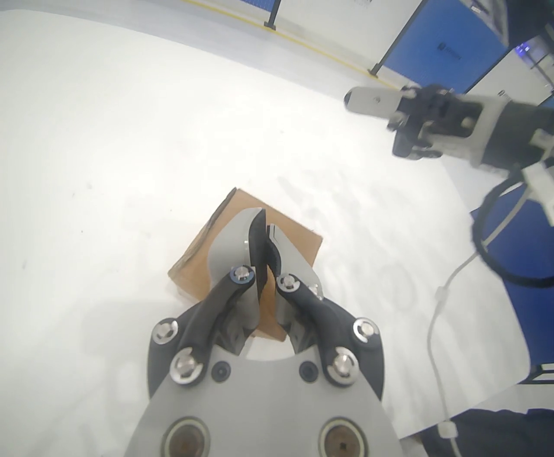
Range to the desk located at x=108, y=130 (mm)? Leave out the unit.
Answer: 246
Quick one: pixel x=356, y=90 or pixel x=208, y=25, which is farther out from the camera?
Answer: pixel x=208, y=25
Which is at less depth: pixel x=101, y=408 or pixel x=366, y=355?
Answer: pixel x=366, y=355
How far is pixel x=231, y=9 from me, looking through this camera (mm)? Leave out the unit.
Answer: 2143
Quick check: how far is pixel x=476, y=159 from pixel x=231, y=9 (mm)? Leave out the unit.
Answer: 3157
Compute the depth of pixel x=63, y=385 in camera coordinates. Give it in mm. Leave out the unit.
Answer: 135
